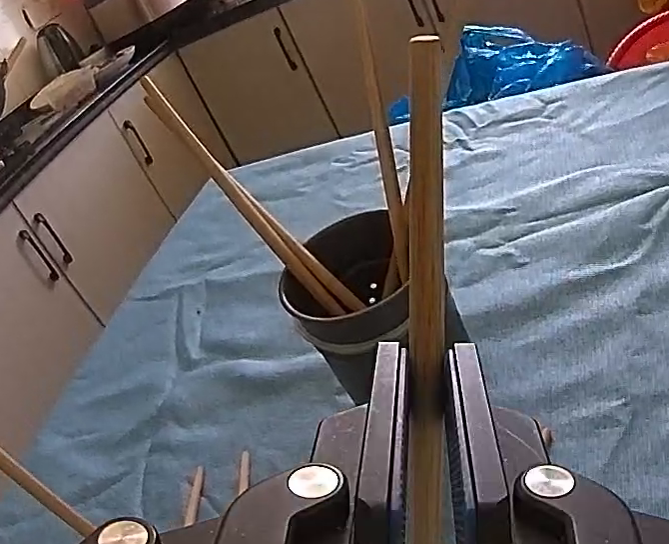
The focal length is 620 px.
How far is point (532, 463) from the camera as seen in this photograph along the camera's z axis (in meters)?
0.08

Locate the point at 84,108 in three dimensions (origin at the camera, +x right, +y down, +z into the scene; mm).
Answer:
(-597, -363, 1322)

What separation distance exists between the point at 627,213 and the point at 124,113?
1.34m

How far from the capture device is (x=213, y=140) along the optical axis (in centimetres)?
177.5

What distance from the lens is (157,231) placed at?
1.51 meters

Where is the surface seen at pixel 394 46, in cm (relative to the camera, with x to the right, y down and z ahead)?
(14.6, -57.0, 147.9)

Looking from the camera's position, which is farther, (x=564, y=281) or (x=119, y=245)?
(x=119, y=245)

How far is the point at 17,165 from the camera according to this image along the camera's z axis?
1150 mm

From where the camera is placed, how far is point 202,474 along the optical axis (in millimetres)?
373

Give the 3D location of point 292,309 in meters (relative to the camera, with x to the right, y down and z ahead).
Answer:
(-0.021, 0.018, 0.297)

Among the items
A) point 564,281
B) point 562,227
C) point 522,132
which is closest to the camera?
point 564,281

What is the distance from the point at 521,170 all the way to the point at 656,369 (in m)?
0.24

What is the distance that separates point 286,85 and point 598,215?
1.37m

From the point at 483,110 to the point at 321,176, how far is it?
0.18 metres

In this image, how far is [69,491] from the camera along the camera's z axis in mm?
409

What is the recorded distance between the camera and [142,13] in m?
1.56

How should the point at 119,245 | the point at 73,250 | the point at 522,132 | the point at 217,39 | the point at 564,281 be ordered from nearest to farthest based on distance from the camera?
1. the point at 564,281
2. the point at 522,132
3. the point at 73,250
4. the point at 119,245
5. the point at 217,39

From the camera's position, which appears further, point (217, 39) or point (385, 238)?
point (217, 39)

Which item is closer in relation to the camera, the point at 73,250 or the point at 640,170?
the point at 640,170

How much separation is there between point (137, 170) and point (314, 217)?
1.04 meters

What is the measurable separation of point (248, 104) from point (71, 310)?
813 mm

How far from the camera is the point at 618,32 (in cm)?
128.9

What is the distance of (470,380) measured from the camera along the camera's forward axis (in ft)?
0.34
